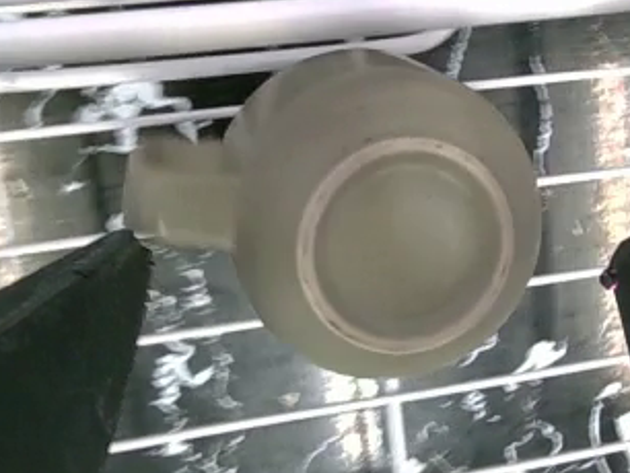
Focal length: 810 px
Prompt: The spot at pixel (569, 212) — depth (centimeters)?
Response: about 25.0 cm

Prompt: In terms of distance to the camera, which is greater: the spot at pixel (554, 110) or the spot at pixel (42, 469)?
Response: the spot at pixel (554, 110)

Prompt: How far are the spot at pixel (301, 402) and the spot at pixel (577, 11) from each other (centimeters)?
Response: about 18.6 cm

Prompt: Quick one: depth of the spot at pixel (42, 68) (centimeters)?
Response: about 22.2 cm

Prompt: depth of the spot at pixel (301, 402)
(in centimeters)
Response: about 25.8 cm

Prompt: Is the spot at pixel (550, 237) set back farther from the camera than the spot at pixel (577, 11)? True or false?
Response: true

